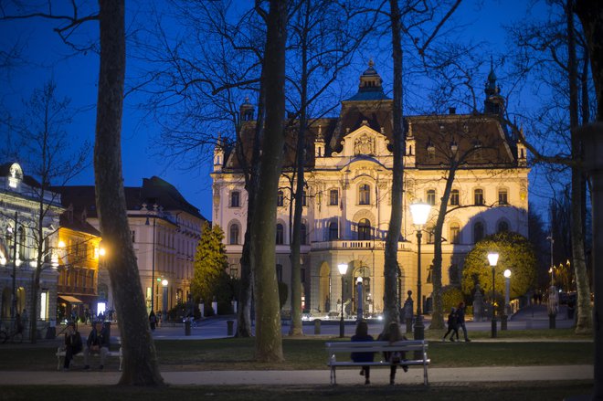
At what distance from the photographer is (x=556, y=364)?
20.2m

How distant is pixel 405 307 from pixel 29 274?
28261 mm

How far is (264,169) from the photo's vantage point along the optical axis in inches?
811

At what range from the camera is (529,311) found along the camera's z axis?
236 feet

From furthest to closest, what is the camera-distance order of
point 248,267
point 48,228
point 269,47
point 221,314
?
point 221,314, point 48,228, point 248,267, point 269,47

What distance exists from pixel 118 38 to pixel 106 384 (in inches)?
261

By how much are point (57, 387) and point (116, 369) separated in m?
5.85

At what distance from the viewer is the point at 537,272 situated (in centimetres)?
7531

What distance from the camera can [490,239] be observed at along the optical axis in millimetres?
75812

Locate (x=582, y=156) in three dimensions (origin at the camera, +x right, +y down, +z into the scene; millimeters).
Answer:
(9162, -1430, 28203)

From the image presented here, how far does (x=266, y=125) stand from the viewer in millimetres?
20531

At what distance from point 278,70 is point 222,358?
7.94 m

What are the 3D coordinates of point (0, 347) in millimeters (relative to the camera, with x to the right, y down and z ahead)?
(-12759, 6234, 36656)

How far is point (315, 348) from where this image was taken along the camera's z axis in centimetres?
2753

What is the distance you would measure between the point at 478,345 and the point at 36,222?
36146mm

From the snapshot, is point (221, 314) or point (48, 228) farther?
point (221, 314)

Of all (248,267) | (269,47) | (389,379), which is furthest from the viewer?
(248,267)

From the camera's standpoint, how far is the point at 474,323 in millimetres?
54750

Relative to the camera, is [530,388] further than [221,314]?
No

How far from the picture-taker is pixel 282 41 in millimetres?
20703

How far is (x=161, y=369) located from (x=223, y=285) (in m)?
58.9

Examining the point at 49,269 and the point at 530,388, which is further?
the point at 49,269

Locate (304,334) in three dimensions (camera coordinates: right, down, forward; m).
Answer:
(0.15, 6.40, 41.19)
